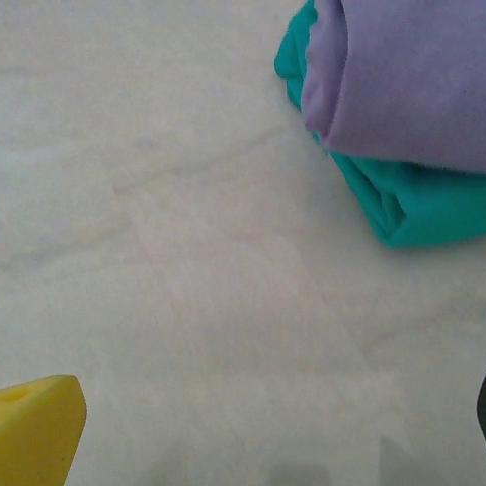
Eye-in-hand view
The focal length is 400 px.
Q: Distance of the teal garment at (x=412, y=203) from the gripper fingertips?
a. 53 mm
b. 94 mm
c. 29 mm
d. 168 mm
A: b.
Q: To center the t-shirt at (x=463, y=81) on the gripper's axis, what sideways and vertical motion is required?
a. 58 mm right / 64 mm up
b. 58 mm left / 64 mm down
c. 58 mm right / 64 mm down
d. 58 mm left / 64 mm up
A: a.
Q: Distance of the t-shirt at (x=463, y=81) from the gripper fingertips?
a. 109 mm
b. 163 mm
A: a.
